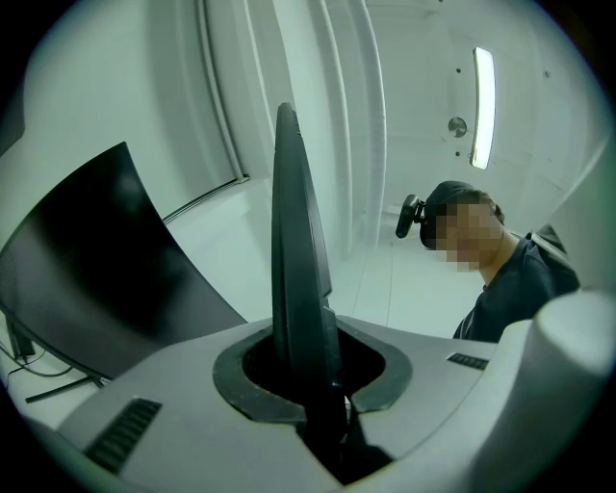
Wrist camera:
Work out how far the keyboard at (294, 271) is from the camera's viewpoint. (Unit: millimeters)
79
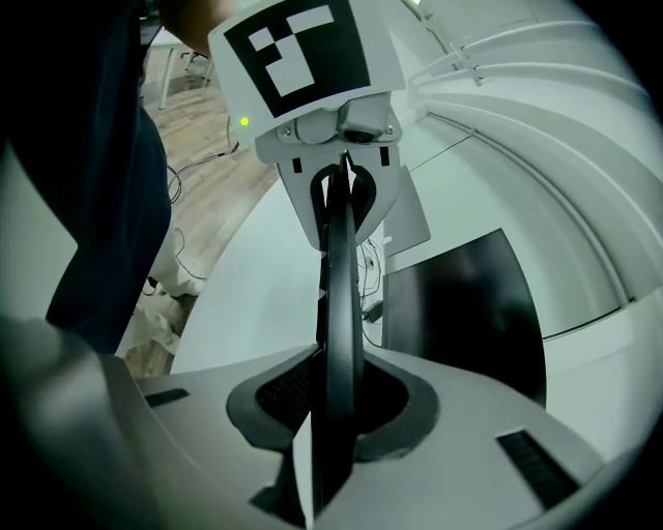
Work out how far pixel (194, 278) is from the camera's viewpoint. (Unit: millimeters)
1087
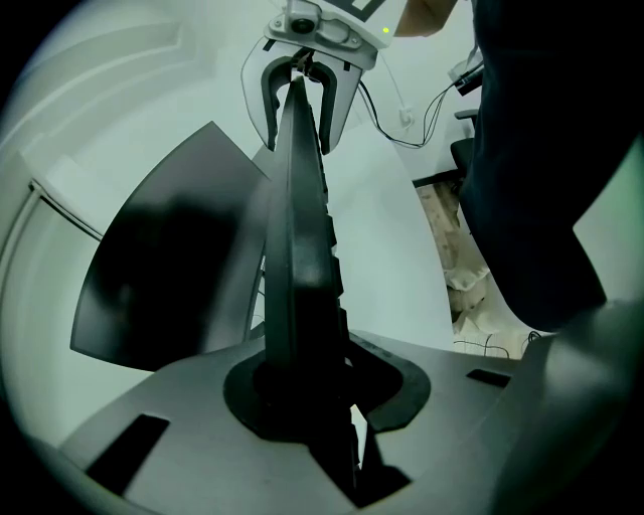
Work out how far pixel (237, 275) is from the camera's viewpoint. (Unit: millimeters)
349
